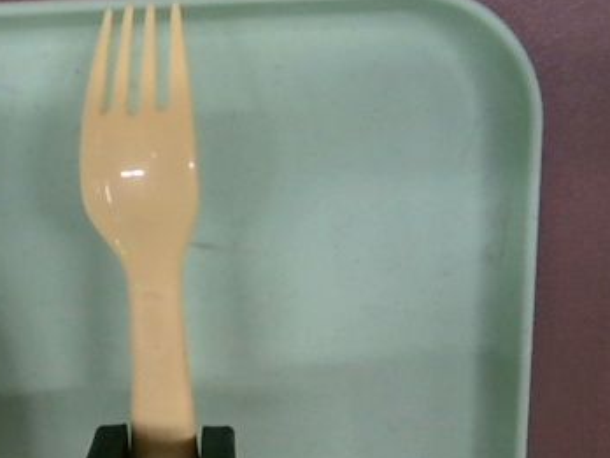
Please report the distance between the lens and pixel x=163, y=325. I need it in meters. Looking through the camera, pixel x=163, y=325 is about 0.147 m away.
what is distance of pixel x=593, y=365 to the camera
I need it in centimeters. Pixel x=593, y=365 appears at a camera distance of 20.5 cm.
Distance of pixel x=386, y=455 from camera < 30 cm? Yes
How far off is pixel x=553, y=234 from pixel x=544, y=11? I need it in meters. The distance of pixel x=544, y=11 from pixel x=553, y=234 is about 0.058 m.
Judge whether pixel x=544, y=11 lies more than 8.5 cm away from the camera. Yes
